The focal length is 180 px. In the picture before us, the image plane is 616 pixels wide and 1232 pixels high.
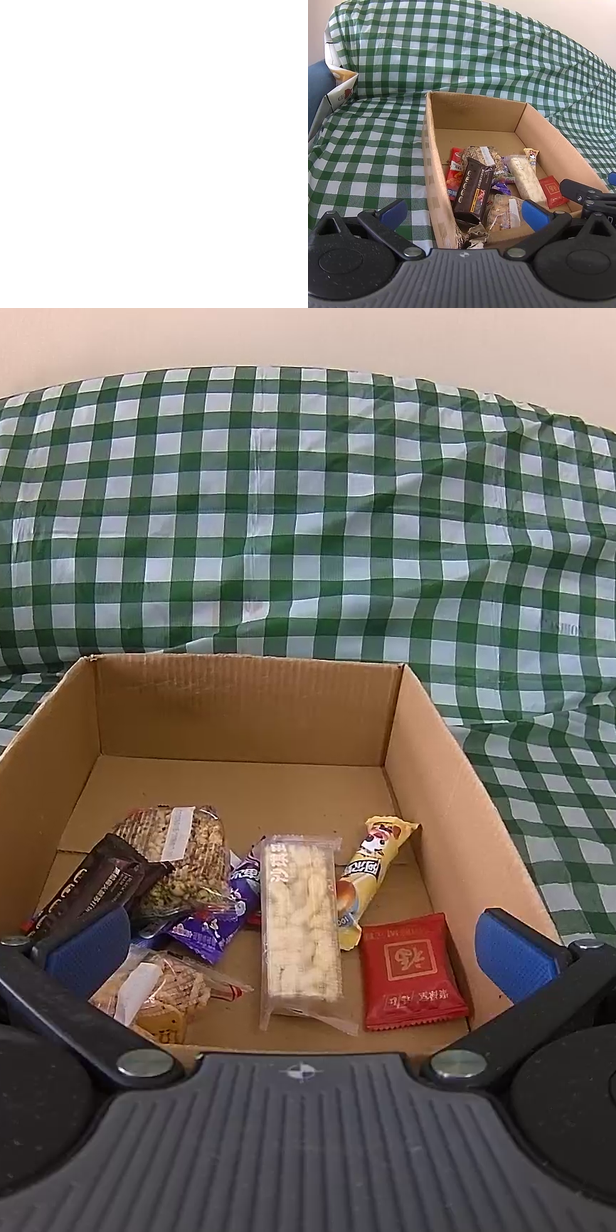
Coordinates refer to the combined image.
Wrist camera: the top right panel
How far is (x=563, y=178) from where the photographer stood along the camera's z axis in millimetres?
347

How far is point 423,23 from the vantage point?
1.610 feet

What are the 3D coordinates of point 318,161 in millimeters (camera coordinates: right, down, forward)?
(-336, 14, 309)

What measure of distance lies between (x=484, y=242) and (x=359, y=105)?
0.587 meters

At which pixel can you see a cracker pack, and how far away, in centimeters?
(502,214), 23.9 centimeters

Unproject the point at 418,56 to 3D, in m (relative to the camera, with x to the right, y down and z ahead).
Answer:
(-0.150, -0.334, 0.525)

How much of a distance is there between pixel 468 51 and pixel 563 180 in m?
0.580

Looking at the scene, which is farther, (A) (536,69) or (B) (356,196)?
(A) (536,69)

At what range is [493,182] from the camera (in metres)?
0.317

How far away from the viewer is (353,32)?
0.406 m

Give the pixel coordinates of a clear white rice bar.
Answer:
[524,178]

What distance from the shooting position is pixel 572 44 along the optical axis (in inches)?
25.25

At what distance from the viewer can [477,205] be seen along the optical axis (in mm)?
249

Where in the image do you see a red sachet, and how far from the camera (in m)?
(552,192), 0.331 m

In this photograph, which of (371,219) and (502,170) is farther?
(502,170)

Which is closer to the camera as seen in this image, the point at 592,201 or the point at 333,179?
the point at 592,201

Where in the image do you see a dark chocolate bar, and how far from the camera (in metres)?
(474, 190), 0.266 metres

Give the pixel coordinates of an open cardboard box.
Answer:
[433,166]

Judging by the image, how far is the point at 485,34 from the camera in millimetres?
552

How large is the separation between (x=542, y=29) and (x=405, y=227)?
0.881 metres

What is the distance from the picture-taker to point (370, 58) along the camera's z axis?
469mm

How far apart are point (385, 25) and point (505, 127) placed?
1.774 feet

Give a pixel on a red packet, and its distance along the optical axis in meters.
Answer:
(455, 173), 0.320 meters
